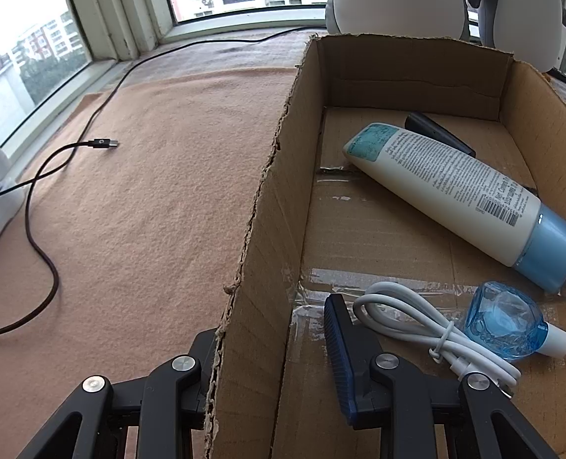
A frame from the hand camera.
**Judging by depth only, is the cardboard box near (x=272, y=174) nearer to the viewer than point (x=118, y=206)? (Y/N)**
Y.

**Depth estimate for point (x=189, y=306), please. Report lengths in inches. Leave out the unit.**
5.7

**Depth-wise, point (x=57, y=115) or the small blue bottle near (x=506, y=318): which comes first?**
small blue bottle near (x=506, y=318)

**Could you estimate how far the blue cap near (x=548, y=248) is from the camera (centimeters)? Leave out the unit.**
10.3

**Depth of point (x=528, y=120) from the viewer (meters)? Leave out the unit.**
0.157

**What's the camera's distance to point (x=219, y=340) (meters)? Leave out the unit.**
0.069

